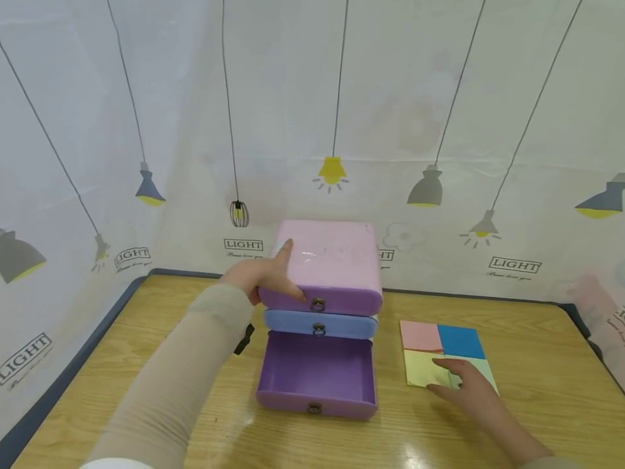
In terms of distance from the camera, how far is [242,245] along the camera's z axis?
0.753 m

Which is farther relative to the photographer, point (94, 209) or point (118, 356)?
point (118, 356)

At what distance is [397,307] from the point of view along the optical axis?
76.3 cm

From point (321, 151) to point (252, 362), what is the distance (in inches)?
18.47

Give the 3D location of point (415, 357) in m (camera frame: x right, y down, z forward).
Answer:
(0.197, 0.264, 0.648)

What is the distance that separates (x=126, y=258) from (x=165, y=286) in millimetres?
123

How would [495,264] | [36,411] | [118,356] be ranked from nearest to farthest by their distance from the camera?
[36,411] < [118,356] < [495,264]

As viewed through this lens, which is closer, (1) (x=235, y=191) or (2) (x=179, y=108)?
(2) (x=179, y=108)

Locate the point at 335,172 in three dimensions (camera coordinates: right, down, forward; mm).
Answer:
(42, -131, 634)

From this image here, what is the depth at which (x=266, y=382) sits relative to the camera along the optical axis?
0.587 meters

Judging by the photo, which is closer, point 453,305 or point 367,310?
point 367,310

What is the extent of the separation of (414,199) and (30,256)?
67.7 centimetres

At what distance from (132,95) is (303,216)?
39.9cm

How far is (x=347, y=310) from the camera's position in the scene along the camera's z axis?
21.35 inches

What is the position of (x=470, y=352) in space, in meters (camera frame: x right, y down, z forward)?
(0.304, 0.252, 0.658)

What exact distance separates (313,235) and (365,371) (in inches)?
11.68

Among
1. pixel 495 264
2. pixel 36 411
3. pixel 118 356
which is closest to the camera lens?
pixel 36 411

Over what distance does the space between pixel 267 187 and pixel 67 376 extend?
0.551 metres

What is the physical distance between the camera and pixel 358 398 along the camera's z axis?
0.559m

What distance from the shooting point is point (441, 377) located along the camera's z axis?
62.4 cm

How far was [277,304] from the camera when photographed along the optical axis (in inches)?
21.65

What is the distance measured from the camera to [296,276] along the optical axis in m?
0.534

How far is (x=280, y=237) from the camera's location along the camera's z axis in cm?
63.1
